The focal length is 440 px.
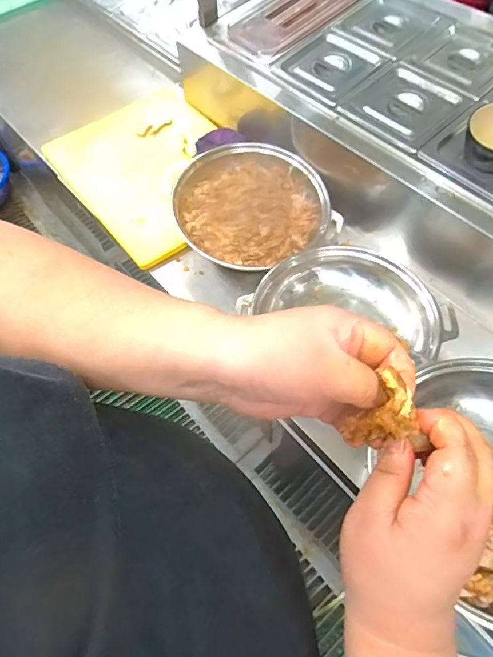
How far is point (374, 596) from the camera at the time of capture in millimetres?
260

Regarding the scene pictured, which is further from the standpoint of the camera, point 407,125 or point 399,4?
point 399,4

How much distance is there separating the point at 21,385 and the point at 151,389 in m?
0.113

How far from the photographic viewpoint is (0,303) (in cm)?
28.7

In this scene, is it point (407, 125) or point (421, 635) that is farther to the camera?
point (407, 125)

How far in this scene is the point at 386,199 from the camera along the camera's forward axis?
886 millimetres

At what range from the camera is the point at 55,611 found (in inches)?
6.74

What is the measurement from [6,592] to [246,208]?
0.717 metres

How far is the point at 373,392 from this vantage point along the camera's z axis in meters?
0.275

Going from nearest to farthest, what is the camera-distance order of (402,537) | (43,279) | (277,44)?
(402,537) < (43,279) < (277,44)

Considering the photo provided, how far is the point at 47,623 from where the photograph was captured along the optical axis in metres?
0.167

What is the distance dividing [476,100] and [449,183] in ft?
0.670

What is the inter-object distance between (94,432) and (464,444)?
212 mm

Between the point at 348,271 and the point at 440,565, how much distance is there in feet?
1.886

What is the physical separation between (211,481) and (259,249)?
0.539m

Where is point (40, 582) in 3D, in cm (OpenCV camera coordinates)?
(-8.0, 9.9, 17.1)

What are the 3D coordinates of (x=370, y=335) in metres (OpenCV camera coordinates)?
(0.085, 0.005, 0.299)

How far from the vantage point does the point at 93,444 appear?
0.752ft

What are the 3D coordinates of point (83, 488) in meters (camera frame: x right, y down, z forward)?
(-0.077, 0.076, 0.209)

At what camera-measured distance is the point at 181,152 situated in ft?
3.324

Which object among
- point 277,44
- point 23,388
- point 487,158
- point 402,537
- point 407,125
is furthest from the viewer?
point 277,44

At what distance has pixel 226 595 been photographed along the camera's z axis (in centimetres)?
25.4

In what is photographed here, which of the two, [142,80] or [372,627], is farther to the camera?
[142,80]
